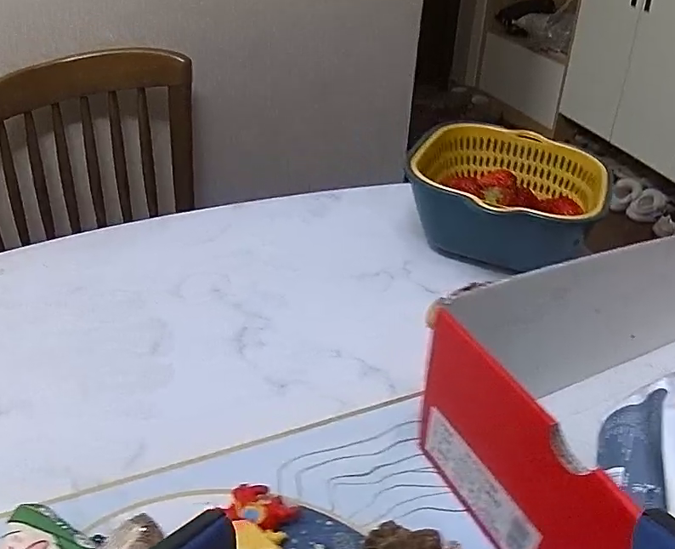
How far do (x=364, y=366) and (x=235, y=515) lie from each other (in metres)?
0.153

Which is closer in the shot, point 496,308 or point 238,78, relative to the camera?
point 496,308

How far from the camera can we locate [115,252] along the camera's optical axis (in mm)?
558

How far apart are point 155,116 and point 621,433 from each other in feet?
3.397

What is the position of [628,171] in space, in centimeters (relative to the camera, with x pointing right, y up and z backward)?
(118.7, 45.8, -242.9)

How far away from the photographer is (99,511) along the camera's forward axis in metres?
0.336

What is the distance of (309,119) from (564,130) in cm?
173.5

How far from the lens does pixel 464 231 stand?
20.33 inches

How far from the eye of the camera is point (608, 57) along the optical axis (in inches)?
89.92

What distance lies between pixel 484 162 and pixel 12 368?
18.65 inches

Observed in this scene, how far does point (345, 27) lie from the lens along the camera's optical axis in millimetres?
1276

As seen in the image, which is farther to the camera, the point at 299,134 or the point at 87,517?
the point at 299,134

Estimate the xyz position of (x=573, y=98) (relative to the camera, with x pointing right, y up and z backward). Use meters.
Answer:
(0.980, 0.782, -2.533)

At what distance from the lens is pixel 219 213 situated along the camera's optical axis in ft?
2.013

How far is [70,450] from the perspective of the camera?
1.222 feet

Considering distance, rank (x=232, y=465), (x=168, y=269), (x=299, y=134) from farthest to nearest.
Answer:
(x=299, y=134)
(x=168, y=269)
(x=232, y=465)

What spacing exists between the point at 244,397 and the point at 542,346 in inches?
7.77

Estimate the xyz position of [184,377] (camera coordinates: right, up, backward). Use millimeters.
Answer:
(-107, -68, -429)

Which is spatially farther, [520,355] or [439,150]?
[439,150]

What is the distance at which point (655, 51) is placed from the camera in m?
2.050

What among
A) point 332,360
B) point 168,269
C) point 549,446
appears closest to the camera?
point 549,446

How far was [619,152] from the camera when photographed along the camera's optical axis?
8.078 feet

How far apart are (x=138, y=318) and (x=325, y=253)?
17.3cm
